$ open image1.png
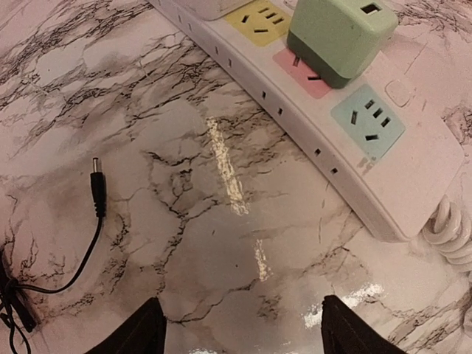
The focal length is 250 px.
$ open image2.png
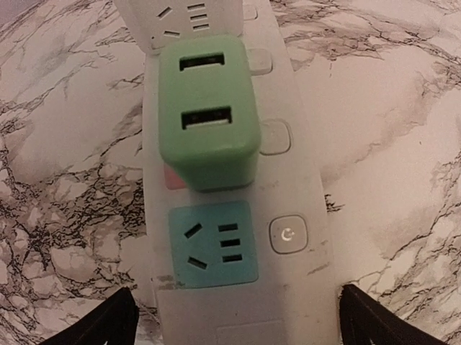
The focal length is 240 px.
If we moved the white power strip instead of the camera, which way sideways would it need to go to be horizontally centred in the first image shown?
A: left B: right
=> A: left
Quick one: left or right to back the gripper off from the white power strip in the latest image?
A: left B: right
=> B: right
